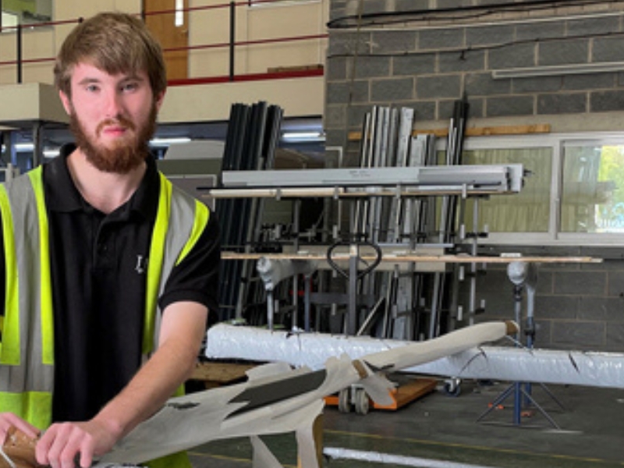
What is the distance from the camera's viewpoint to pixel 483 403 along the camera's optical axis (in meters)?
6.17

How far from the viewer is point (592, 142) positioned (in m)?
7.13

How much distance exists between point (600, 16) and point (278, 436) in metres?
3.90

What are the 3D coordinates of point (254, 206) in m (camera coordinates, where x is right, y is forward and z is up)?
(-0.45, 7.10, 0.22)

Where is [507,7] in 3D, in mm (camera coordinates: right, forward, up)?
(1396, 7033, 1660)

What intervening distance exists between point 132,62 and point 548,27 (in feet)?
20.5

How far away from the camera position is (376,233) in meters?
6.96

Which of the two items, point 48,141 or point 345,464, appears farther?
point 48,141

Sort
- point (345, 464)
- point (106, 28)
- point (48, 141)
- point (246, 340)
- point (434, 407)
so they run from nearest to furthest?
point (106, 28) < point (246, 340) < point (345, 464) < point (434, 407) < point (48, 141)

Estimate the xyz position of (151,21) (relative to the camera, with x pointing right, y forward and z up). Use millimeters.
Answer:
(-1949, 10969, 2607)

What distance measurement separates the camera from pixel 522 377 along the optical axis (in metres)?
2.61

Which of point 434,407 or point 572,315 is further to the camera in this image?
point 572,315

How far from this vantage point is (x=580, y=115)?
7053 mm

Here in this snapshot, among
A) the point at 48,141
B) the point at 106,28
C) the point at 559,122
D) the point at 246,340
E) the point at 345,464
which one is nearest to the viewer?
the point at 106,28

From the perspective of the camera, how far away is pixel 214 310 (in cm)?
134

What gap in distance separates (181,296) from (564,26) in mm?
6203

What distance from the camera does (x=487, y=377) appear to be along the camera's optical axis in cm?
265

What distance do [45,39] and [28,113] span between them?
426 centimetres

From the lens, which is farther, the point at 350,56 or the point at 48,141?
the point at 48,141

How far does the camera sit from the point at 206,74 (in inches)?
425

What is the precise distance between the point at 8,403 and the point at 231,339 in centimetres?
160

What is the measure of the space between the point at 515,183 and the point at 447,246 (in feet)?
1.87

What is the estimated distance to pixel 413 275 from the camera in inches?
266
